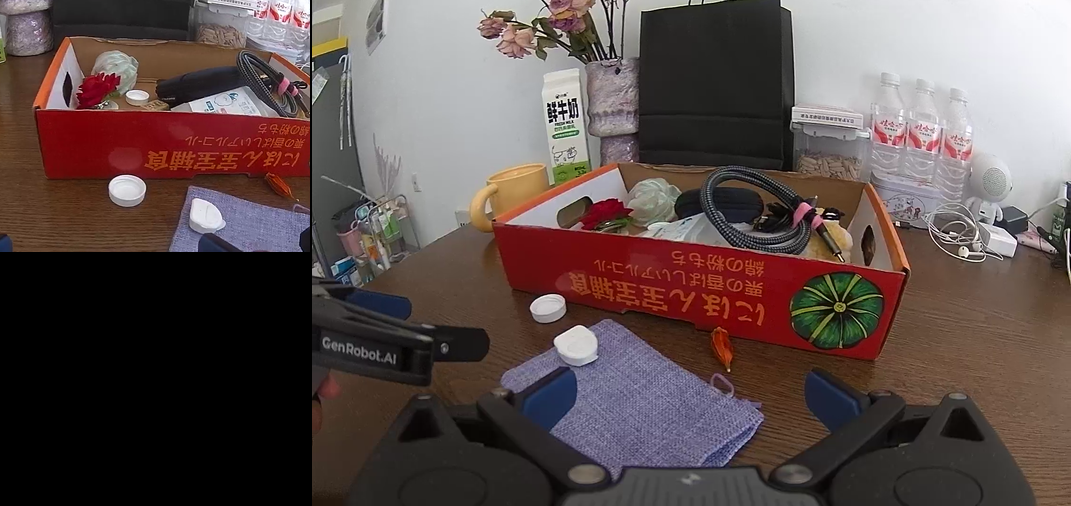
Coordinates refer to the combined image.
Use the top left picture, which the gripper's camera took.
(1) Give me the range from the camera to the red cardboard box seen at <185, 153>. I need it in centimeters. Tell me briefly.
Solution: From the viewpoint of this photo, the red cardboard box seen at <185, 153> is 24.2cm away.
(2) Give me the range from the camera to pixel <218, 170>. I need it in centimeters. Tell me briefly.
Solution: From the viewpoint of this photo, pixel <218, 170> is 25.9cm away.
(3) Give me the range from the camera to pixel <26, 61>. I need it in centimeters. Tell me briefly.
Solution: From the viewpoint of this photo, pixel <26, 61> is 51.5cm away.
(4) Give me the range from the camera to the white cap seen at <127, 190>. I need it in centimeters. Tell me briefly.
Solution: From the viewpoint of this photo, the white cap seen at <127, 190> is 22.9cm away.
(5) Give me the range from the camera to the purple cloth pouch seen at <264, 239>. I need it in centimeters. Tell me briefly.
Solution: From the viewpoint of this photo, the purple cloth pouch seen at <264, 239> is 20.6cm away.
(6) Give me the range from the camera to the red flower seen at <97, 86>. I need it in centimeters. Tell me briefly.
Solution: From the viewpoint of this photo, the red flower seen at <97, 86> is 31.8cm away.
